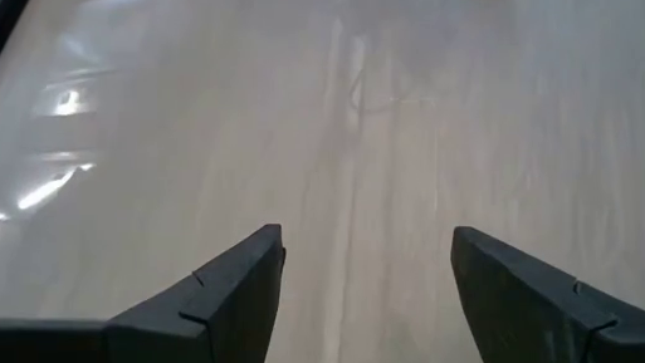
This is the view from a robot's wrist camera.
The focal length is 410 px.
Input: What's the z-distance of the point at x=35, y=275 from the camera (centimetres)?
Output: 26.4
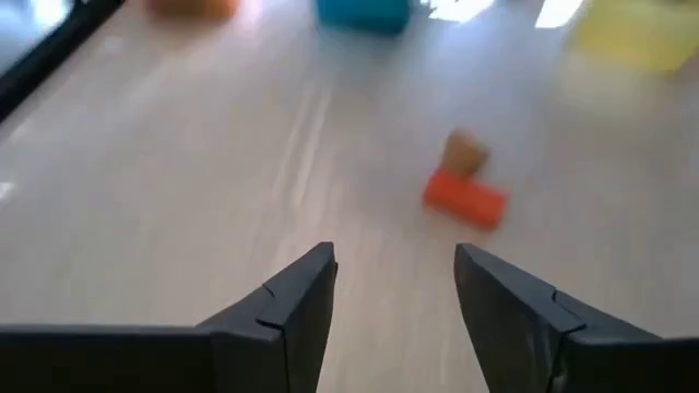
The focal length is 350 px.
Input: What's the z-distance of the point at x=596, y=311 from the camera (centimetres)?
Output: 6.4
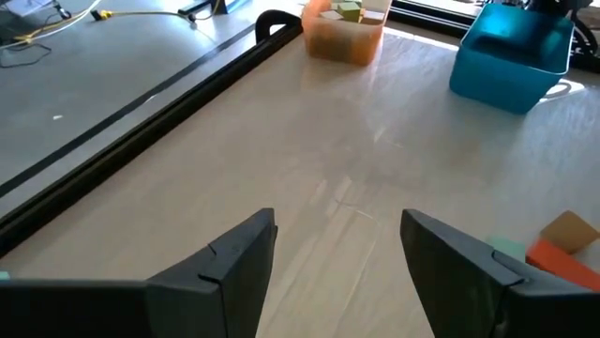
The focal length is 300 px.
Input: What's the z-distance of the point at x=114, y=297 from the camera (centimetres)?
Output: 3.6
